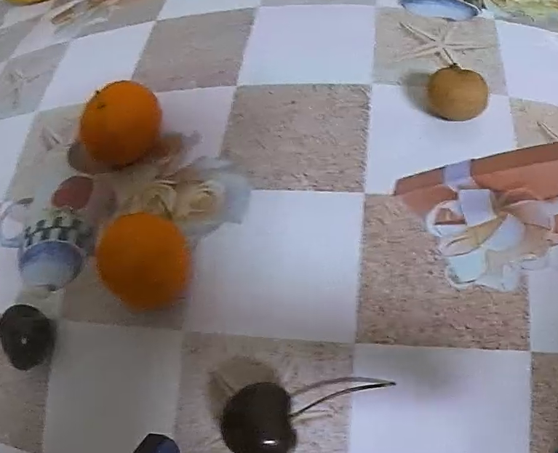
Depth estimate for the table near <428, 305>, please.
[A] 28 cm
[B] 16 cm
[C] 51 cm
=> [B]
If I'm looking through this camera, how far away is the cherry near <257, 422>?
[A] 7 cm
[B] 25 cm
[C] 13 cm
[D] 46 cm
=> [C]
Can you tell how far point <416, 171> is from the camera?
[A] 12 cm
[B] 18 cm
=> [B]
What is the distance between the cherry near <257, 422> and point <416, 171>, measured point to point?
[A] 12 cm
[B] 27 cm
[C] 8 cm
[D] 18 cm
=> [A]
